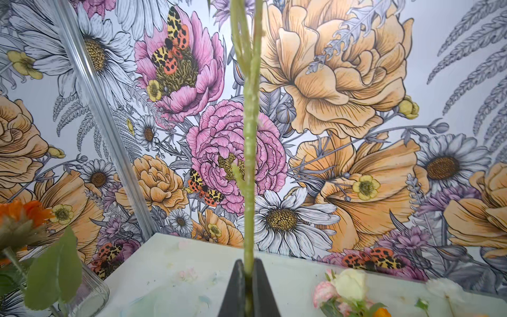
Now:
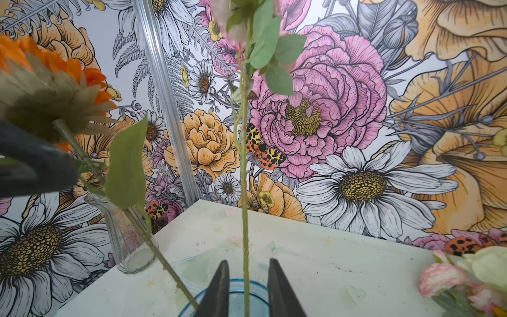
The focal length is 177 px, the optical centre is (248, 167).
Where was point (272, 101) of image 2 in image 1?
[207, 153]
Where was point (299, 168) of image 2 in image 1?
[236, 205]
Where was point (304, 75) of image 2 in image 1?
[228, 135]
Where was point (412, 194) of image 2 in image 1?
[314, 225]
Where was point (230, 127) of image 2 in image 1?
[175, 170]
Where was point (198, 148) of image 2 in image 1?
[150, 187]
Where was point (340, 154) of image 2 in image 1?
[262, 195]
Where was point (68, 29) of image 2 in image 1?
[3, 104]
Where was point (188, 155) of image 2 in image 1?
[142, 193]
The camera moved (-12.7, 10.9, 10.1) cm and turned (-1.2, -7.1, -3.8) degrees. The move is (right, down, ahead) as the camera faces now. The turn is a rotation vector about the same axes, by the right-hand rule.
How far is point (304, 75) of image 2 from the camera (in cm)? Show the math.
Match in image 1: (228, 135)
Lens distortion: small, but non-square pixels can throw off triangulation
Depth by eye ≈ 43.9 cm
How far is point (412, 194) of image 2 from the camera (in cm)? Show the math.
Match in image 1: (314, 225)
Lens distortion: small
Corrected for the turn = (314, 225) rotated by (1.2, 7.1, 3.8) degrees = (336, 229)
Parallax in x = 336 - 412 = -76 px
Pixels from centre = 336 - 248 = 88 px
Depth = (focal length × move right - pixels from centre × move ahead) / parallax = (177 × (-12.7) - 88 × 10.1) / (-76) = (-2247.9 - 888.8) / (-76) = -3136.7 / (-76) = 41.3 cm
